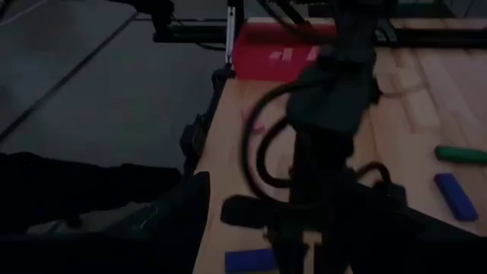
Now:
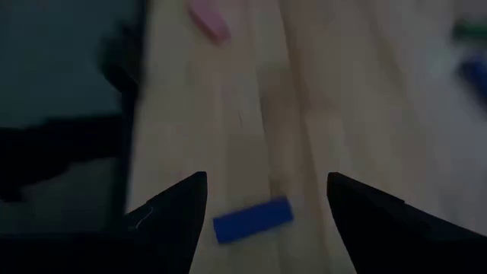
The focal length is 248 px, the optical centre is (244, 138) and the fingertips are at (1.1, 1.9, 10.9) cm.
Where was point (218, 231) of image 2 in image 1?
[226, 261]
